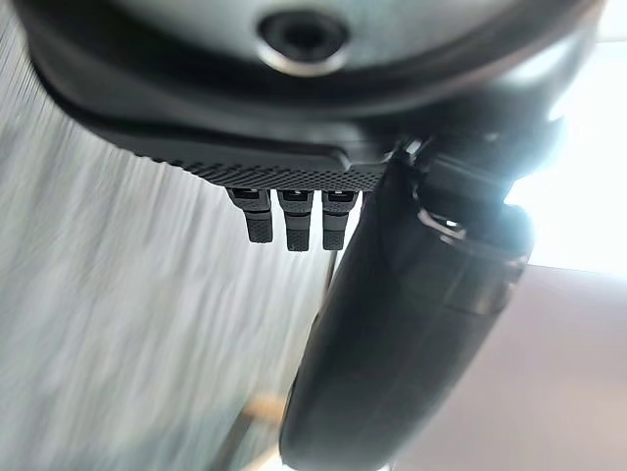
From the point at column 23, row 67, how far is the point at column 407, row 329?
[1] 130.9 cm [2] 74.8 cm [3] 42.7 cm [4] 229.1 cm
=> 2
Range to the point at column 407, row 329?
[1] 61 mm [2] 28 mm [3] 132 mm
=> 1
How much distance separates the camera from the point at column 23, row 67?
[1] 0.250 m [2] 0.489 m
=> 2
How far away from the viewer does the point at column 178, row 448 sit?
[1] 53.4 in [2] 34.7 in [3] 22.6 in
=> 2
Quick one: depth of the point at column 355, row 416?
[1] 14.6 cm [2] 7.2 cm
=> 2
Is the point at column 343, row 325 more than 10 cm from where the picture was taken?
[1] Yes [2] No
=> 2
